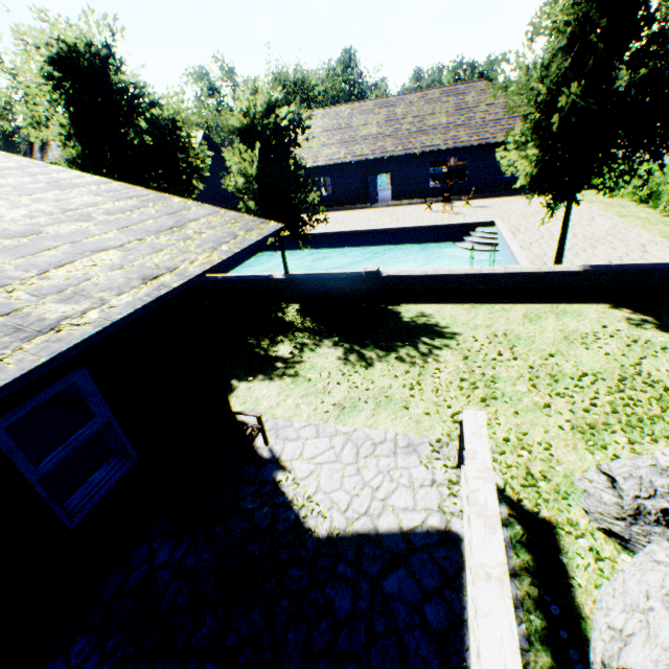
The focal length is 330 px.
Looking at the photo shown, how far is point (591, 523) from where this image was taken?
4117mm

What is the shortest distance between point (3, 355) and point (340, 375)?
19.4 feet

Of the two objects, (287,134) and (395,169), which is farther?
(395,169)

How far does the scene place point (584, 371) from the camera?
6.61 m

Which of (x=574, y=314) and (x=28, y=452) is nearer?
(x=28, y=452)

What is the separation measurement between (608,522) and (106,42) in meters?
16.7

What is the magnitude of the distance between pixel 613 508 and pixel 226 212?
6559 millimetres

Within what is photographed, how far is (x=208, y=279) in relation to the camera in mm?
12539

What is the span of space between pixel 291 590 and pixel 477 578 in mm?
2221

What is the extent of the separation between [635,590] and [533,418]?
9.99 feet

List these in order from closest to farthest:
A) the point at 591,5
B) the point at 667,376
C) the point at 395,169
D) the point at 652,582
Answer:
the point at 652,582 < the point at 667,376 < the point at 591,5 < the point at 395,169

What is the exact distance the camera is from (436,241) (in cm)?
1939

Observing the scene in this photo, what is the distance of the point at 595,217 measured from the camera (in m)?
16.2

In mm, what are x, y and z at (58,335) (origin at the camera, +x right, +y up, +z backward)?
(-1910, -4, -2311)

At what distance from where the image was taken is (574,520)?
13.8ft

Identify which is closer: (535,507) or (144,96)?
(535,507)

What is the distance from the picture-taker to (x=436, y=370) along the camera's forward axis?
23.7 feet

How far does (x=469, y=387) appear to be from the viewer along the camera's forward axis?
662 centimetres

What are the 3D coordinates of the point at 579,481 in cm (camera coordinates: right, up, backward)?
(322, -193, -439)

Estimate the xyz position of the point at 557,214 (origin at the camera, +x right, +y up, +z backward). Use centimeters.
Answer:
(1175, 630, -1761)

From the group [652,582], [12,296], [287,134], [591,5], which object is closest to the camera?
[12,296]

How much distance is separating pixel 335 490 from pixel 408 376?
304 cm

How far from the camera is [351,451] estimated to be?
5.60 metres
